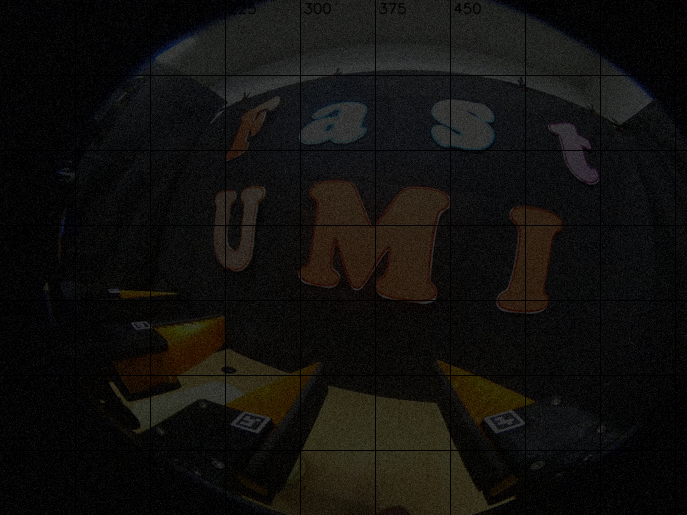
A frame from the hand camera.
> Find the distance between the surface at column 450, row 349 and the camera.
49.8 cm.
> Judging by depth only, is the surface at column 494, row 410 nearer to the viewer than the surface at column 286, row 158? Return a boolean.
True
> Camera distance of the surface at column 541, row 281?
41.2 cm.
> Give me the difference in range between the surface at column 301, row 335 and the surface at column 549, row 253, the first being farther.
23.7 cm.
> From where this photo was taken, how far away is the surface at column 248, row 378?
59.5 cm.
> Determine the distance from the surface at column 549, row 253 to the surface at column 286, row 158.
83.1 cm.
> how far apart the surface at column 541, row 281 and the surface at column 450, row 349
31.0 cm.
